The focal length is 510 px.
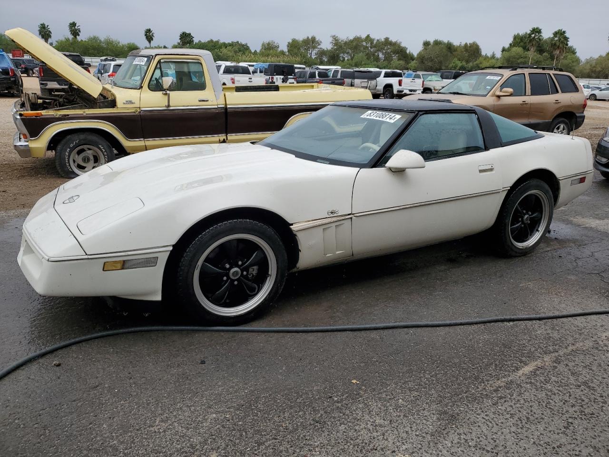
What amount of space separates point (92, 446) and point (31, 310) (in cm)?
159

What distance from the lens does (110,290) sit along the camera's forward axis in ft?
9.65

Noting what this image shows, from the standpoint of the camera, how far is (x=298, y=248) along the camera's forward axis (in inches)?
137

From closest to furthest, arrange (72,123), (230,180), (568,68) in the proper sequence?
(230,180) → (72,123) → (568,68)

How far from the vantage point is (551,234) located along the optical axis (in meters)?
5.54

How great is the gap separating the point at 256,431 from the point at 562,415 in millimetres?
1519

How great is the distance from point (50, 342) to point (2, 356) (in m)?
0.26

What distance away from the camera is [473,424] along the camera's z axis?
247 centimetres

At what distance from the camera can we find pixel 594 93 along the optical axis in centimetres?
3638

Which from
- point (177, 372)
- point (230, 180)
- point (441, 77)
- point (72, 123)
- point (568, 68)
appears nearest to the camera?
point (177, 372)

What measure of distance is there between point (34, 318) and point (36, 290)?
575 millimetres

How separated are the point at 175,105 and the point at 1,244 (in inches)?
152

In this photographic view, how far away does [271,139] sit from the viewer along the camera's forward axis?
14.8 ft

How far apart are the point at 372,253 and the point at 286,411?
162cm

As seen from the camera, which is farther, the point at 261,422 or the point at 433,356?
the point at 433,356

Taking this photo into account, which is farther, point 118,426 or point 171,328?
point 171,328

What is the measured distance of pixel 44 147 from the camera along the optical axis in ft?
24.5

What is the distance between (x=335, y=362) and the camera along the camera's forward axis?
2.96 metres

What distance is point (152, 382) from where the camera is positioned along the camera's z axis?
272 centimetres

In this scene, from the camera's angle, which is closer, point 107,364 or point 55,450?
point 55,450

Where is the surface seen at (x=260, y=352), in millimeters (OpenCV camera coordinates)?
(-263, 734, 3035)

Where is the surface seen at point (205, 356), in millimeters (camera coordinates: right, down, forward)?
(-574, 742, 2967)

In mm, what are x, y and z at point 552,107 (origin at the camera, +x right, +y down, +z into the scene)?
(5152, -2519, 10664)
